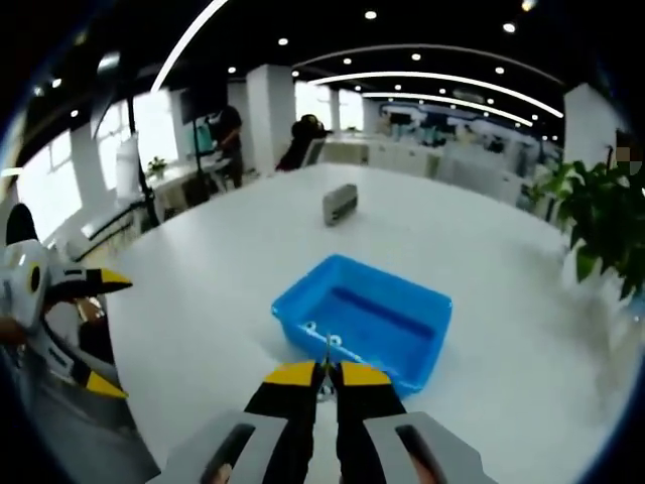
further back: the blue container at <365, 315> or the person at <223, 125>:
the person
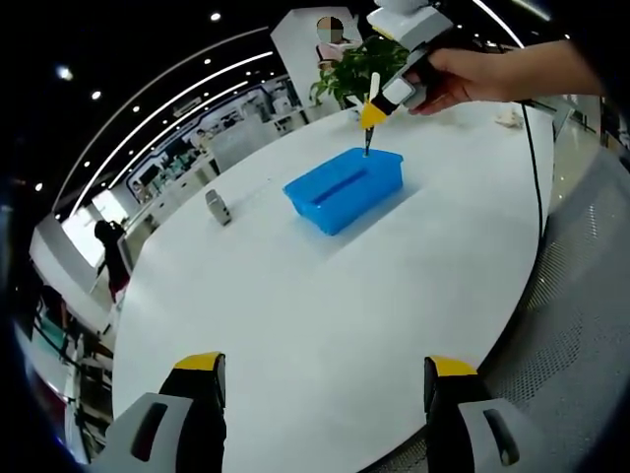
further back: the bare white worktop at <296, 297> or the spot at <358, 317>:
the bare white worktop at <296, 297>
